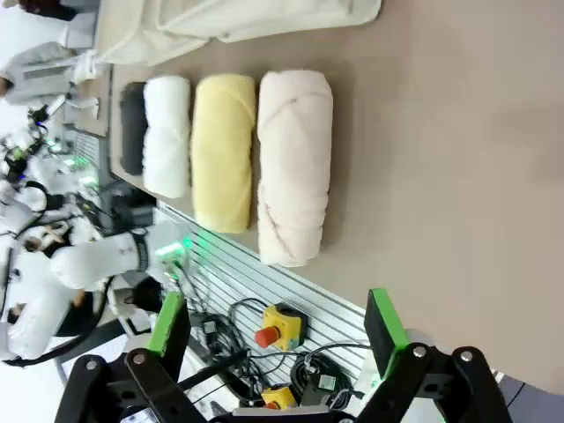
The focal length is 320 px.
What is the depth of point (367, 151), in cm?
31.9
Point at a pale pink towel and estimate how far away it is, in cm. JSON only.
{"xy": [294, 99], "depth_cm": 29.3}
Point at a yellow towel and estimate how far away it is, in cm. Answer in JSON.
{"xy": [226, 101], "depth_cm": 38.1}
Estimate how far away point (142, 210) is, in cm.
220.3
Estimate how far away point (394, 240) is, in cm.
31.5
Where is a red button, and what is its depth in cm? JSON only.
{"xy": [265, 337], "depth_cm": 59.3}
